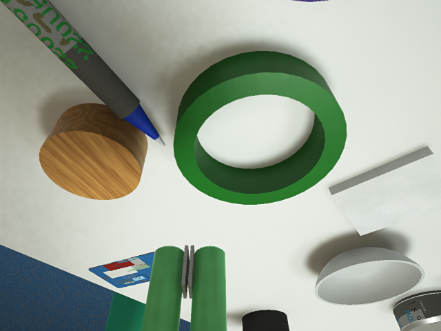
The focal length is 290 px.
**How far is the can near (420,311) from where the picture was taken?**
36.8 centimetres

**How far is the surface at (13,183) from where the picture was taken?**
22.2 centimetres

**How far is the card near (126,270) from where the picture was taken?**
32.1 centimetres

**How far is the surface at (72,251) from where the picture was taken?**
29.3 centimetres

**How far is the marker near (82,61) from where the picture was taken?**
14.2 centimetres

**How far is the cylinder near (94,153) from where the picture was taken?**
16.7 centimetres

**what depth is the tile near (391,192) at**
22.7 centimetres

